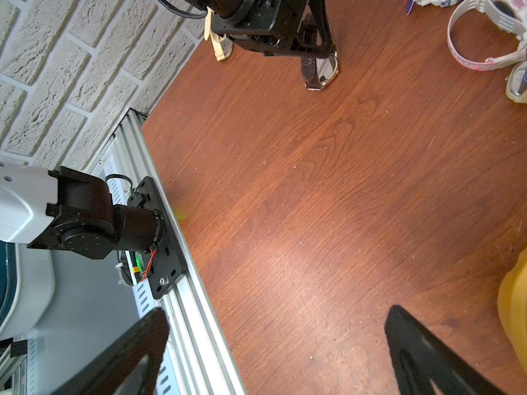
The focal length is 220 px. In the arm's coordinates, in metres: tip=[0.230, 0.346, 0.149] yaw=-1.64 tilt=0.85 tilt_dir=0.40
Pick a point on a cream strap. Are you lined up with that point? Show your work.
Cream strap: pixel (515, 26)
Spot straight below the gripper: (347, 288)
Offset right in the image ≈ 0.154 m
Offset up in the image ≈ 0.197 m
Image right, in the arm's axes = (cos(yaw), sin(yaw)) = (cos(-1.64), sin(-1.64)) = (-0.069, -0.998)
Image up, in the arm's axes = (-sin(yaw), cos(yaw)) = (0.998, -0.069)
Move = offset right × image right + offset up × image up = 0.154 × (-0.069, -0.998) + 0.197 × (0.998, -0.069) = (0.186, -0.167) m
New position = tip + move = (0.230, 0.346) + (0.186, -0.167) = (0.416, 0.179) m
Distance to move = √(0.186² + (-0.167)²) = 0.250 m
Lined up (within 0.02 m)? 0.250 ≥ 0.02, so no
